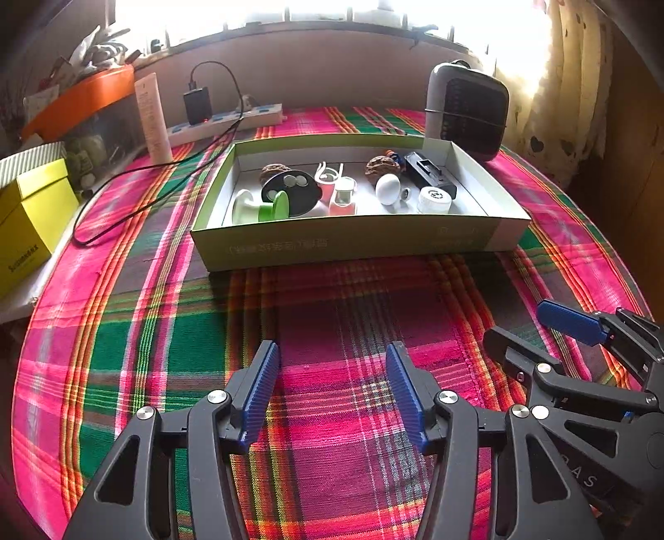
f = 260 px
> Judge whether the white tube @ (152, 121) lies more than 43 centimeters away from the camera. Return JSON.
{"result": false}
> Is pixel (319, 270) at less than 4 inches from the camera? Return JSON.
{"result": false}
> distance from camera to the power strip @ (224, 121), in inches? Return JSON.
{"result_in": 13}
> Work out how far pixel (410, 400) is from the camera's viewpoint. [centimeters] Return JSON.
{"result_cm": 8}
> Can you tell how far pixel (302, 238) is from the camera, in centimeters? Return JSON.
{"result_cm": 14}
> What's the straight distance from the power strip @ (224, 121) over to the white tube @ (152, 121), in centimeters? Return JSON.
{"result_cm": 14}
